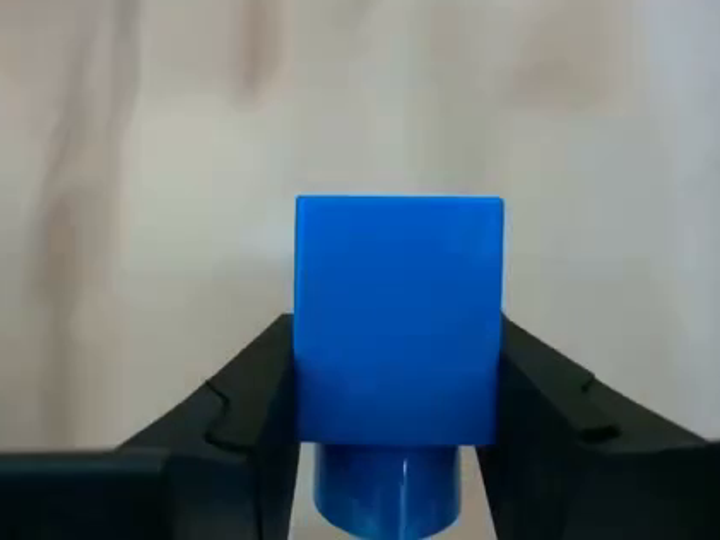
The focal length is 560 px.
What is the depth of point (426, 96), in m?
0.190
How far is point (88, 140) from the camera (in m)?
0.164
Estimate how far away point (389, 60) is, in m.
0.189
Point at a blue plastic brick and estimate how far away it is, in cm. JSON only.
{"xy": [399, 255], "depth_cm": 8.2}
